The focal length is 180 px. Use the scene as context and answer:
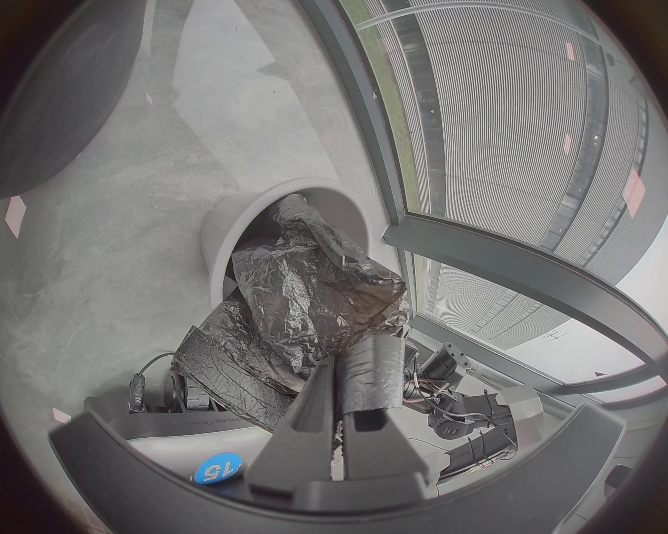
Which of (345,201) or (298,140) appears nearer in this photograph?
(345,201)

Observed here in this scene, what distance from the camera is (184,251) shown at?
27.5cm

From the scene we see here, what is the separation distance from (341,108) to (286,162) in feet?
0.79

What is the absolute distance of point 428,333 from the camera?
1840mm

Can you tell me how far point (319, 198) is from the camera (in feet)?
0.68

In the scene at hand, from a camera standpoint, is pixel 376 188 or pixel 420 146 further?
pixel 376 188

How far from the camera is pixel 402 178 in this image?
0.64 metres

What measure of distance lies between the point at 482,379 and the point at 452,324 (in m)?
0.94

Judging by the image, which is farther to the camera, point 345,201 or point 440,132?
point 440,132

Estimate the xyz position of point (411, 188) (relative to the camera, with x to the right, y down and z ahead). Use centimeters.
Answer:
(30.9, -31.7, 65.8)

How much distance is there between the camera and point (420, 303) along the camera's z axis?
165.9 centimetres

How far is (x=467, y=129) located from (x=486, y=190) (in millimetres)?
211

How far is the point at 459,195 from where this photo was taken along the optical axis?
1.767ft

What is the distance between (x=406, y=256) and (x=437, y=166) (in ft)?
1.77

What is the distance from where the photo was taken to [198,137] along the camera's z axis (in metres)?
0.22

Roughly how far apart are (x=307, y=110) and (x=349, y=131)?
15.1 cm

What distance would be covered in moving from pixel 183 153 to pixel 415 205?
2.595 feet

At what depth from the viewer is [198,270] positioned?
12.05 inches

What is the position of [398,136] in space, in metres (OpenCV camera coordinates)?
(0.212, -0.433, 0.497)

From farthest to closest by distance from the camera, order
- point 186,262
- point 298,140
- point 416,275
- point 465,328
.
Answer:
point 465,328, point 416,275, point 298,140, point 186,262

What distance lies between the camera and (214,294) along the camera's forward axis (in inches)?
5.02

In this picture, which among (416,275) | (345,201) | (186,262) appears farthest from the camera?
(416,275)

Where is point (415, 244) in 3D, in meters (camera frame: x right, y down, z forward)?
(0.328, -0.092, 0.689)
